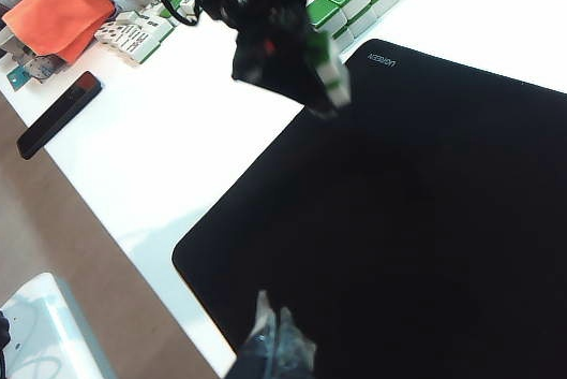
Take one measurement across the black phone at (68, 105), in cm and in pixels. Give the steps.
Real size: about 15.7 cm
Opposite edges: (19, 153), (96, 78)
Apparent size = sqrt((96 - 19)^2 + (153 - 78)^2) = 107 px
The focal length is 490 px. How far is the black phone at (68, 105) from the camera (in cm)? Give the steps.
Distance = focal length * real size / apparent size = 490 * 15.7 / 107 = 71.9 cm
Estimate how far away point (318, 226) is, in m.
0.377
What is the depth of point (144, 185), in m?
0.535
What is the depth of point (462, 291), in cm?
29.3
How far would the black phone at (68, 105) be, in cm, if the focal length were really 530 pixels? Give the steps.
Distance = focal length * real size / apparent size = 530 * 15.7 / 107 = 77.8 cm
